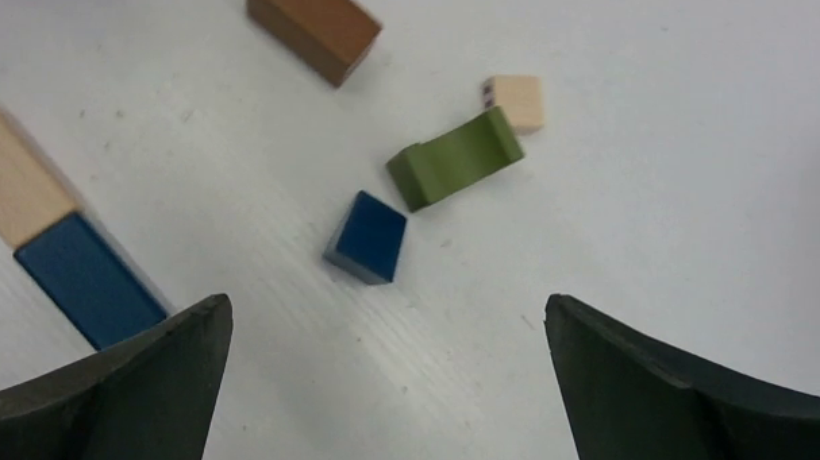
> The dark blue block located at column 68, row 259 doesn't move. Which way, right or left, does the olive green block located at column 431, row 169 need to travel in the image to reach it?
left
> The small pale tan block located at column 2, row 176 doesn't move. Which way, right or left, does the olive green block located at column 431, row 169 need to travel in the image to reach it?
left
> To put the dark blue block located at column 68, row 259 at the small pale tan block located at column 2, row 176, which way in the frame must it move? Answer with up or down.
up
